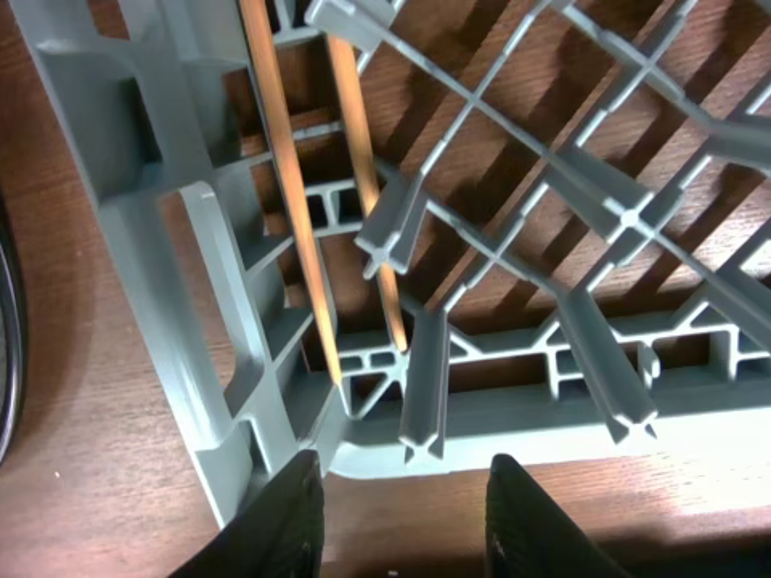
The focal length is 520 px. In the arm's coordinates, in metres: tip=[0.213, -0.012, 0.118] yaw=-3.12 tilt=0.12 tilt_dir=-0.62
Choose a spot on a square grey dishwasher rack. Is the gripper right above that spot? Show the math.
Square grey dishwasher rack: at (159, 77)
Where the gripper would land: (428, 265)
Offset right in the picture ~ -0.063 m
Offset up in the picture ~ 0.070 m
Picture right, in the arm's axes = (cos(yaw), sin(yaw)) = (cos(-3.12), sin(-3.12)) = (-1.000, -0.022)
Picture up, in the arm's axes = (-sin(yaw), cos(yaw)) = (0.022, -1.000)
Move = offset right * picture right + offset up * picture up = -0.063 * (-1.000, -0.022) + 0.070 * (0.022, -1.000) = (0.065, -0.069) m
New position = tip + move = (0.213, -0.012) + (0.065, -0.069) = (0.278, -0.081) m
Distance to move = sqrt(0.065**2 + (-0.069)**2) = 0.095 m
Lined up (within 0.02 m)? 0.095 >= 0.02, so no
